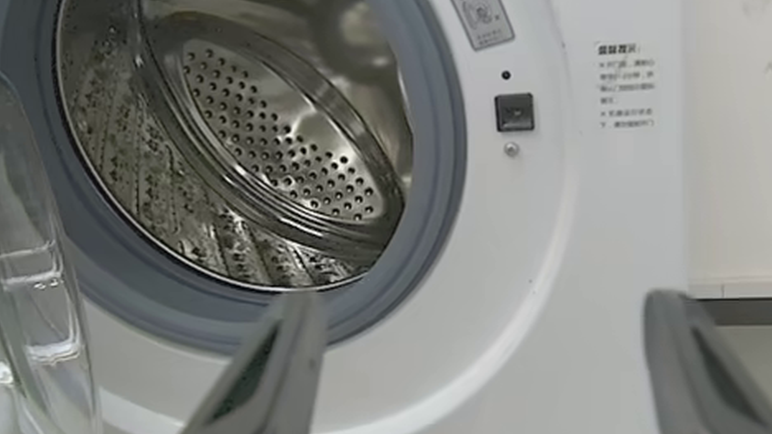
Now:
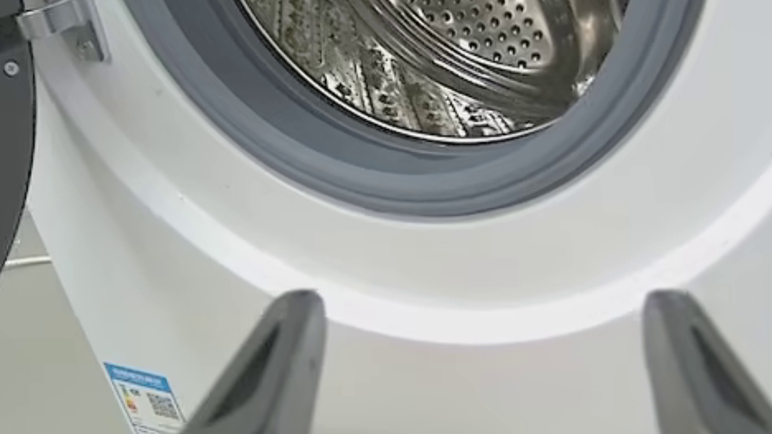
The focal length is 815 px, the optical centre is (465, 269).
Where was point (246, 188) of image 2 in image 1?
[115, 347]
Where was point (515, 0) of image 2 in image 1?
[346, 164]
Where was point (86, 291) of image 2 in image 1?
out of view
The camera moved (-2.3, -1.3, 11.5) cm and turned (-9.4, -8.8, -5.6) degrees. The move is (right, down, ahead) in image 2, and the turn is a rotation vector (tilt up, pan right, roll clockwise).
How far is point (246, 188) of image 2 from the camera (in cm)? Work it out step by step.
Match in image 1: (115, 347)
Lens distortion: small
With the camera's turn undone = (115, 347) rotated by (9.4, 8.8, 5.6) degrees = (256, 185)
Parallax in x = 256 - 246 = 10 px
Pixels from centre = 256 - 465 = -209 px
Depth = (focal length · move right - pixels from centre · move ahead) / parallax = (815 · (-2.3) - (-209) · 11.5) / 10 = (-1874.5 - (-2403.5)) / 10 = 529 / 10 = 52.9 cm
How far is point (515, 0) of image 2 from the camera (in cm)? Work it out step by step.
Match in image 1: (346, 164)
Lens distortion: small
With the camera's turn undone = (346, 164) rotated by (9.4, 8.8, 5.6) degrees = (488, 20)
Parallax in x = 488 - 515 = -27 px
Pixels from centre = 488 - 465 = 23 px
Depth = (focal length · move right - pixels from centre · move ahead) / parallax = (815 · (-2.3) - 23 · 11.5) / (-27) = (-1874.5 - 264.5) / (-27) = -2139 / (-27) = 79.2 cm
